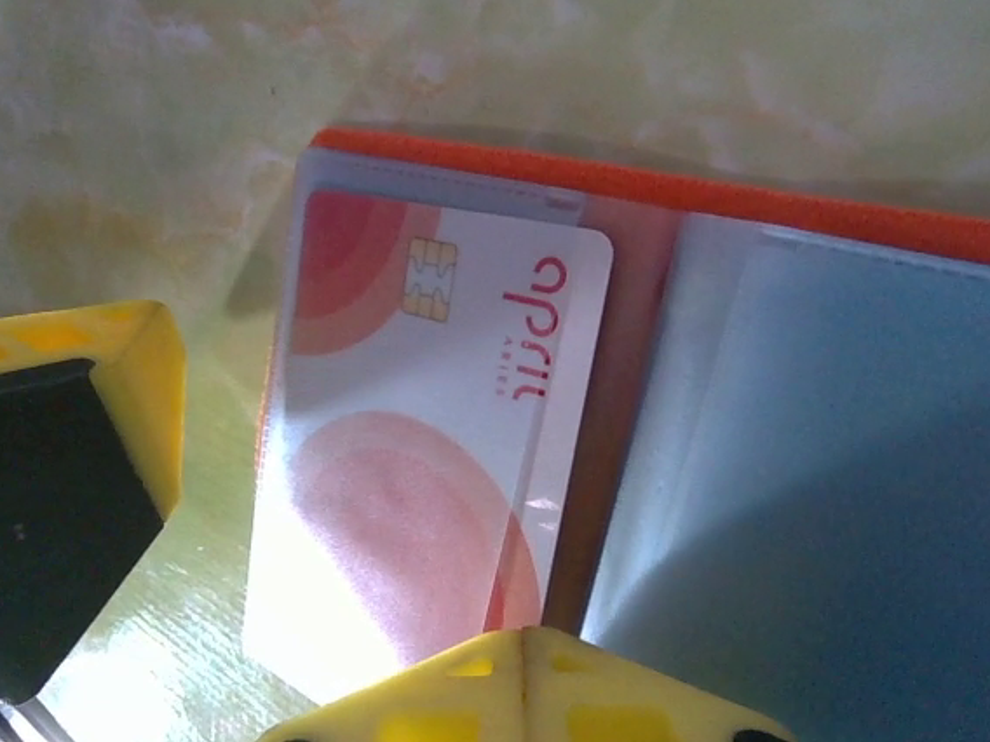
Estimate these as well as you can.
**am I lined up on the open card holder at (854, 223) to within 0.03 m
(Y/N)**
N

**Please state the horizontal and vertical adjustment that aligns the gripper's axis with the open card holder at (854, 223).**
right: 0.038 m, up: 0.058 m

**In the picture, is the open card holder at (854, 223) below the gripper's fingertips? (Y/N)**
N

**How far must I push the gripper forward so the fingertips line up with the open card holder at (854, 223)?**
0.011 m

